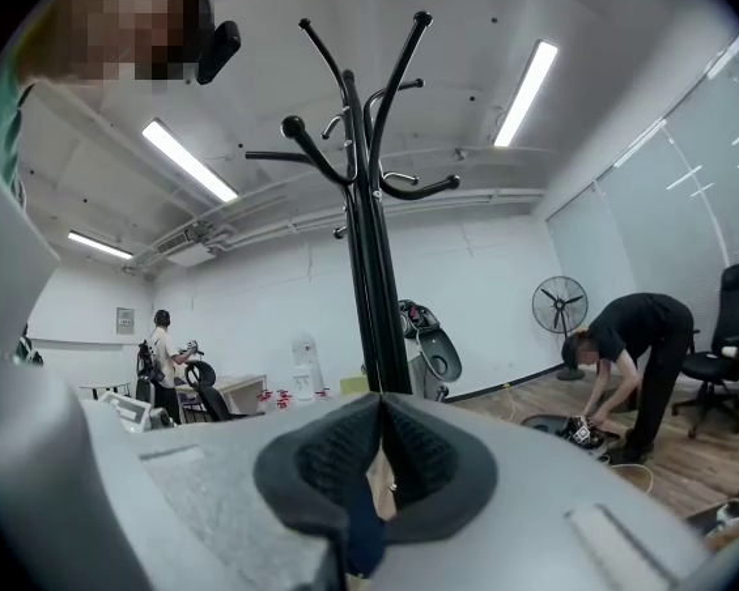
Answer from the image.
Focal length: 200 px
* **measured depth of the point at (396, 205) (metres):** 2.53
* **nearer the camera, the point at (555, 307) or the point at (220, 215):** point at (555, 307)
* **range to the point at (493, 383) (metres):** 2.38
